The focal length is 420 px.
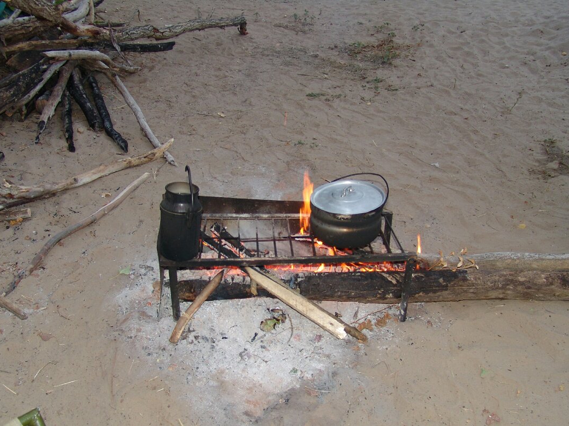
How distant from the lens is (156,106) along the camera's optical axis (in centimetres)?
665

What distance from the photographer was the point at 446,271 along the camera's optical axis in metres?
3.41

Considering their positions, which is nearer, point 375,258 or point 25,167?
point 375,258

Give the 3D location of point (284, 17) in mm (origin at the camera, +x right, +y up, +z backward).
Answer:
(-1, 5129, -10945)

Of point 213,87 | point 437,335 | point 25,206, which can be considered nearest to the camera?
point 437,335

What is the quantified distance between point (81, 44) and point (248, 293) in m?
5.25

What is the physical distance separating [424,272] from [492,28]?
866cm

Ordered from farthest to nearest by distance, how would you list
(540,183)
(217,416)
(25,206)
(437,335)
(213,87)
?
(213,87), (540,183), (25,206), (437,335), (217,416)

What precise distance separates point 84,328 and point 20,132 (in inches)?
138

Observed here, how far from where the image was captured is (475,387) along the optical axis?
118 inches

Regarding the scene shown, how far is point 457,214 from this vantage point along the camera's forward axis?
4.85 metres

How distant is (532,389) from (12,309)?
13.1 feet

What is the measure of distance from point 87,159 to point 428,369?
15.0ft

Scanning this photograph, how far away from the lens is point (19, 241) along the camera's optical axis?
401 centimetres

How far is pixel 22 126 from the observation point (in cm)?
559

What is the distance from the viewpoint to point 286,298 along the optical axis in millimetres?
3164

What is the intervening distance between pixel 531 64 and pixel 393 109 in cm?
354

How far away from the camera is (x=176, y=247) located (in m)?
2.92

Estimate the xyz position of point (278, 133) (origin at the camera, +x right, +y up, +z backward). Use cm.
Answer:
(-10, 120, -625)

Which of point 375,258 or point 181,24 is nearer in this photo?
point 375,258

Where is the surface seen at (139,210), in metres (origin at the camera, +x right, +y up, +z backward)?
(-1.59, 0.02, -4.56)

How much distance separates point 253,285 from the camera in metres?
3.35

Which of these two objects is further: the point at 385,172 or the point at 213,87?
the point at 213,87
